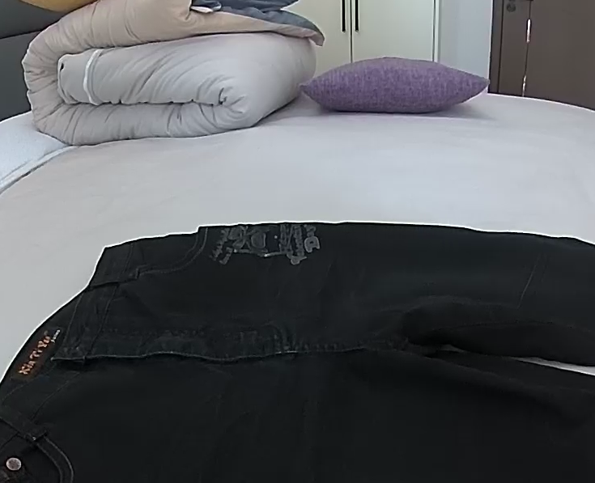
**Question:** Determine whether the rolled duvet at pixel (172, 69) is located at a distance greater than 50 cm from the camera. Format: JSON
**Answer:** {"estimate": true}

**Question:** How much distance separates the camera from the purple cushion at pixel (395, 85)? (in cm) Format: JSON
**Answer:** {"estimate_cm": 111}

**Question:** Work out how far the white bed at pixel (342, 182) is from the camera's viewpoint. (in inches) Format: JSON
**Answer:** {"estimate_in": 28}

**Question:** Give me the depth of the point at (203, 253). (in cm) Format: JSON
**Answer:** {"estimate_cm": 48}

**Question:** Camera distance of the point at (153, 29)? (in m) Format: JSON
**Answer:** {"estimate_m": 1.02}

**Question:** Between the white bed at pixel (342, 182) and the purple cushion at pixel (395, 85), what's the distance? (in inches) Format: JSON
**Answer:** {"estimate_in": 21}

